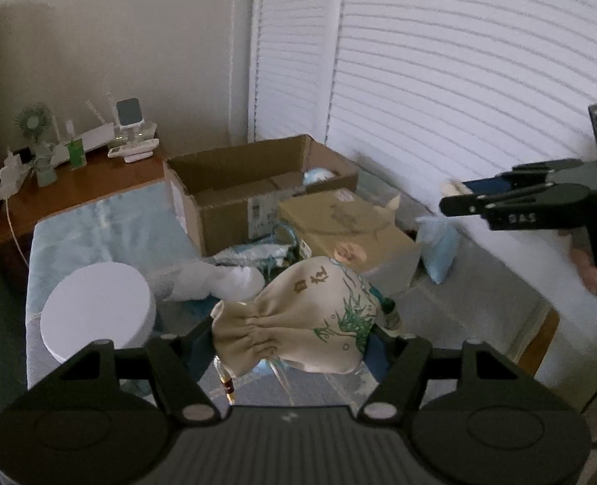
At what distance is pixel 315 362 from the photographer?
124 millimetres

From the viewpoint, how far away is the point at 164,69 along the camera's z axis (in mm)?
777

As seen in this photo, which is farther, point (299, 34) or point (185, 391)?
point (299, 34)

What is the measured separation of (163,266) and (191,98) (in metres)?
0.779

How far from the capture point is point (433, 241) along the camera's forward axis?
324mm

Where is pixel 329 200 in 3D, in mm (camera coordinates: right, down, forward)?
(34, -47, 338)

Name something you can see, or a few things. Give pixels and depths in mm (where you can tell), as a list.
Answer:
- open cardboard box (247, 190)
- wooden nightstand (73, 181): 564 mm
- tan tissue box (347, 227): 299 mm
- white lid (96, 310): 184 mm
- cream drawstring pouch (305, 318): 128 mm
- pale blue face mask (438, 248): 326 mm

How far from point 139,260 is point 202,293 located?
0.111 meters

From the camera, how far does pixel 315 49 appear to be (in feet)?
2.032

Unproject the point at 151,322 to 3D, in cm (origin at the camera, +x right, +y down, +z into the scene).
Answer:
(-10.3, 5.6, 19.5)

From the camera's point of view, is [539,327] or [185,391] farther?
[539,327]

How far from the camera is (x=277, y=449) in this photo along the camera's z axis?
48mm

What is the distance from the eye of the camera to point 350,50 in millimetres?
506

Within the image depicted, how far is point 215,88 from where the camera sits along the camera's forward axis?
0.912 m

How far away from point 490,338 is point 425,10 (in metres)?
0.460

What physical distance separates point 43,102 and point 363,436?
1.019 m

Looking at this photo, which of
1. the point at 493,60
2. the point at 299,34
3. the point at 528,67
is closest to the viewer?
the point at 528,67

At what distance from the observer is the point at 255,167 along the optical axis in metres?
0.451
